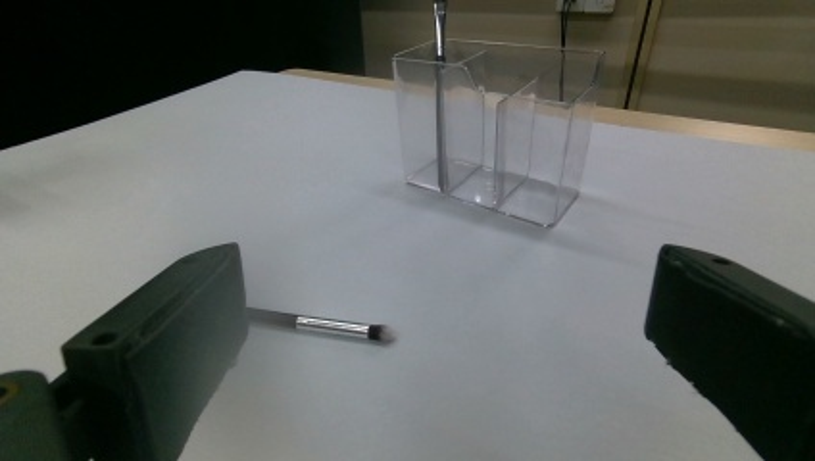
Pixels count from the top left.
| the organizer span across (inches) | 5 |
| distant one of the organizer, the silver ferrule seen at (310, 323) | organizer |
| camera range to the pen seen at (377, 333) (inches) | 8 |
